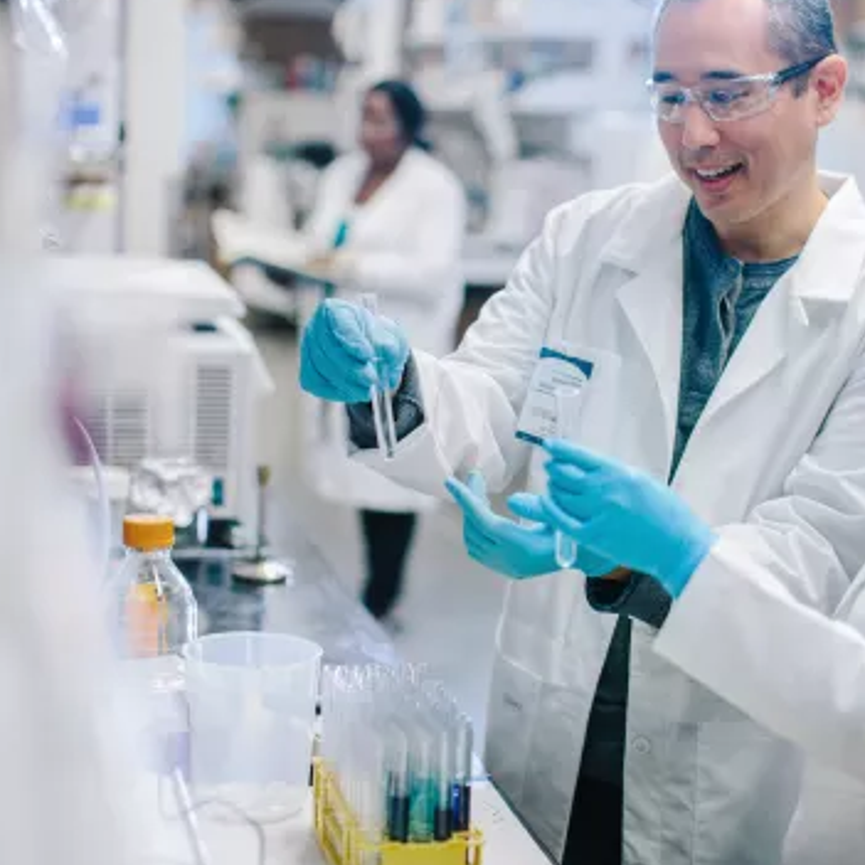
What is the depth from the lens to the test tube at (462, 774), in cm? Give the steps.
Opposite edges: (465, 717), (460, 830)
Physical size across the line of sight: about 10.3 cm
Size in the image = sqrt((465 - 460)^2 + (830 - 717)^2) = 113 px
Focal length: about 1610 px
Depth = focal length * physical size / size in the image = 1610 * 10.3 / 113 = 146.8 cm
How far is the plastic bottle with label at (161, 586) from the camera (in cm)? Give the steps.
Opposite edges: (153, 514), (158, 657)
Physical size across the line of sight: about 17.9 cm
Size in the image = sqrt((158 - 153)^2 + (657 - 514)^2) = 143 px
Depth = focal length * physical size / size in the image = 1610 * 17.9 / 143 = 201.5 cm
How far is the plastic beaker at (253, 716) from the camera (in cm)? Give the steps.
Opposite edges: (253, 631), (255, 820)
Physical size across the line of sight: about 18.8 cm
Size in the image = sqrt((255 - 253)^2 + (820 - 631)^2) = 189 px
Depth = focal length * physical size / size in the image = 1610 * 18.8 / 189 = 160.1 cm
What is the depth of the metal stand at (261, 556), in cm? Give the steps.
Opposite edges: (268, 467), (238, 584)
Physical size across the line of sight: about 20.7 cm
Size in the image = sqrt((268 - 238)^2 + (584 - 467)^2) = 121 px
Depth = focal length * physical size / size in the image = 1610 * 20.7 / 121 = 275.4 cm
